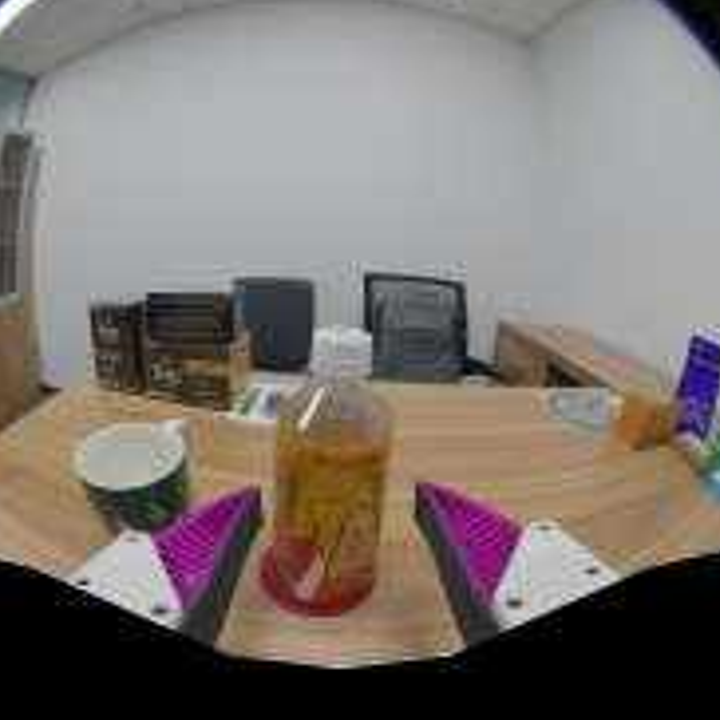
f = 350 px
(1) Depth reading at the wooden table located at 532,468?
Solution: 0.385 m
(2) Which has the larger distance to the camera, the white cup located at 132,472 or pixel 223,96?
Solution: pixel 223,96
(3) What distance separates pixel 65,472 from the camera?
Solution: 0.263 m
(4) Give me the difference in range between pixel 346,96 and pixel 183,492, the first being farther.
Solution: 1.114 m
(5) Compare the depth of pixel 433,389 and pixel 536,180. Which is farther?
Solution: pixel 536,180
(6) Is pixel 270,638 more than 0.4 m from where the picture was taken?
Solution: no
